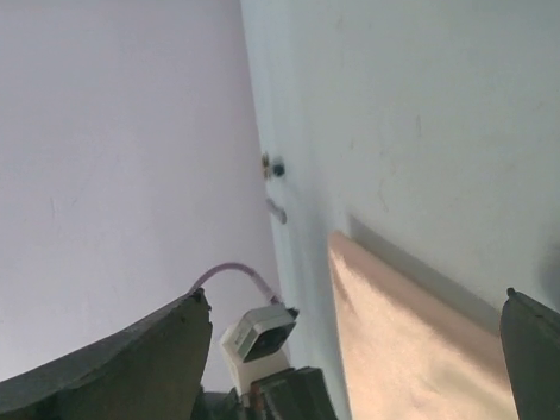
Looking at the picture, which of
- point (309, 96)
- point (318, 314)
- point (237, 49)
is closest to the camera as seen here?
point (309, 96)

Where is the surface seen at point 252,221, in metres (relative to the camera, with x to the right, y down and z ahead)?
(-0.044, 0.022, 0.930)

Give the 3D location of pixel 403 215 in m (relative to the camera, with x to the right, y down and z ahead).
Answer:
(0.061, 0.003, 0.247)

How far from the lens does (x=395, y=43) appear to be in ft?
0.741

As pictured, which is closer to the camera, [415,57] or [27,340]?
[415,57]

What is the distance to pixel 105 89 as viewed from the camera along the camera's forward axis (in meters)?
0.863

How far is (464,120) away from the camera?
0.175m

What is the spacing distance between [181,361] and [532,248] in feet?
0.337

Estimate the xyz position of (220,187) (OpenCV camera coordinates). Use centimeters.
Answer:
(-9.7, -3.8, 91.2)

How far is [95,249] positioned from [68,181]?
0.117m

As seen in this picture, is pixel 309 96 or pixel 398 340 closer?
pixel 398 340

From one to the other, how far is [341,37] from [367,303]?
15.6 cm

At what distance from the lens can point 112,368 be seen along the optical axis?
0.093 meters

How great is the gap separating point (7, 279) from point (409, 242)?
2.668ft

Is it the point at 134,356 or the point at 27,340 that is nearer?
the point at 134,356

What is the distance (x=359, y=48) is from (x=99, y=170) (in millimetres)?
687

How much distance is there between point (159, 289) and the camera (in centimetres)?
92.7

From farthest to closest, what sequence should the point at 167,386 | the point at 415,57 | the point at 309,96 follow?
the point at 309,96 → the point at 415,57 → the point at 167,386

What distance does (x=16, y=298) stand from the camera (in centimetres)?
89.2

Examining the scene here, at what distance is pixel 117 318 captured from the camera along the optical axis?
3.029 feet

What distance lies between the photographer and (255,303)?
95.8 centimetres

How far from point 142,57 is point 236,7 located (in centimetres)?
17.0

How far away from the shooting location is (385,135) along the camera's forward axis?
254mm
